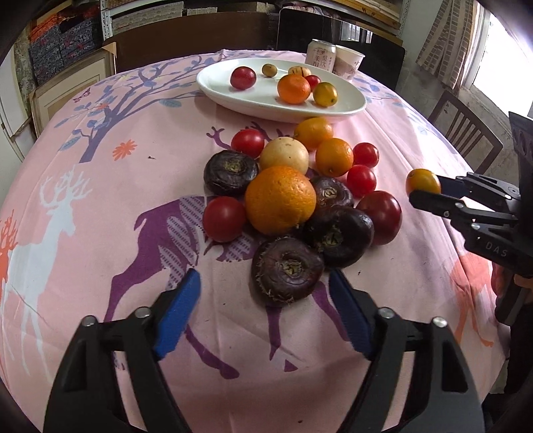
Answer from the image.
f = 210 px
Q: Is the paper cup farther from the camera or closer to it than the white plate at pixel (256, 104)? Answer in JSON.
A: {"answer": "farther"}
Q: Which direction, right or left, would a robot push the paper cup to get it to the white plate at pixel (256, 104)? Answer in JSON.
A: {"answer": "left"}
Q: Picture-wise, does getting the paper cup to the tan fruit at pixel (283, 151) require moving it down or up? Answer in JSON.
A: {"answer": "down"}
